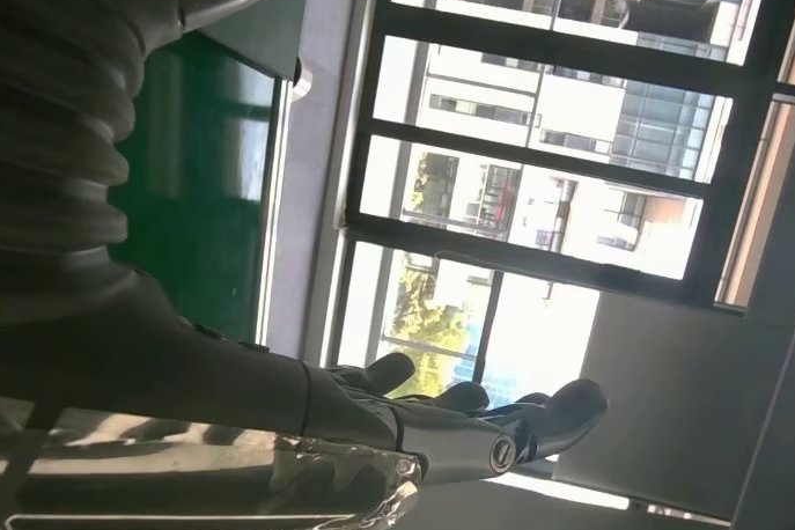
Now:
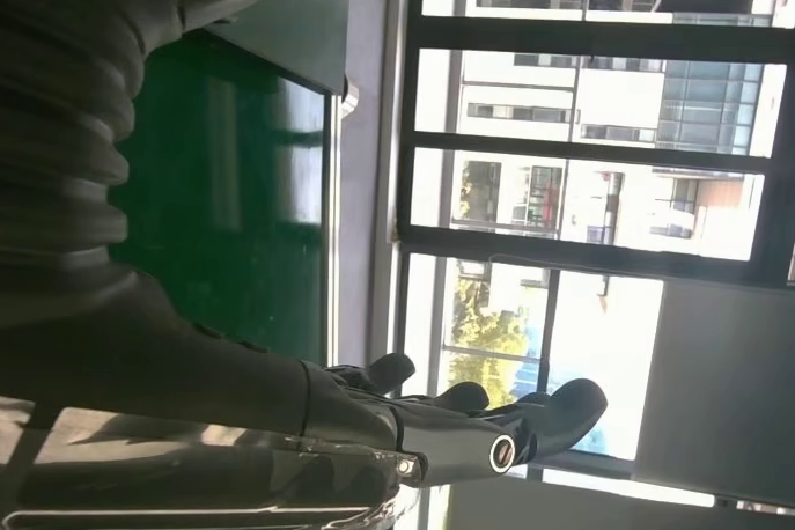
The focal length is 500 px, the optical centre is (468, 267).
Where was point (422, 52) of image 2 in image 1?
[388, 39]
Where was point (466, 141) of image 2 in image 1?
[424, 135]
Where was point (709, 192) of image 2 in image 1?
[655, 208]
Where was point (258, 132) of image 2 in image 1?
[203, 107]
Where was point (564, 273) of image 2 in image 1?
[508, 275]
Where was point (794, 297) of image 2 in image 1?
[718, 318]
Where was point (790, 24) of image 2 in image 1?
[740, 61]
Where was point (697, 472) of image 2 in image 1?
[619, 476]
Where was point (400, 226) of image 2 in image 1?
[349, 212]
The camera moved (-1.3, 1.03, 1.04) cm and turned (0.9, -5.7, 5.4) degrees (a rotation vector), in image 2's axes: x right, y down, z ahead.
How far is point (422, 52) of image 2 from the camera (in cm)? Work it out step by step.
Match in image 1: (388, 39)
Lens distortion: small
With the camera's turn undone = (388, 39) rotated by (-0.9, 5.7, -5.4) degrees = (418, 57)
Shift in y = 57 - 52 = 5 px, too small to triangulate
Depth ≈ 186.2 cm
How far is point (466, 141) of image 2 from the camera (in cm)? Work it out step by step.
Match in image 1: (424, 135)
Lens distortion: small
With the camera's turn undone = (424, 135) rotated by (-0.9, 5.7, -5.4) degrees = (462, 146)
Shift in y = 146 - 141 = 5 px, too small to triangulate
Depth ≈ 186.7 cm
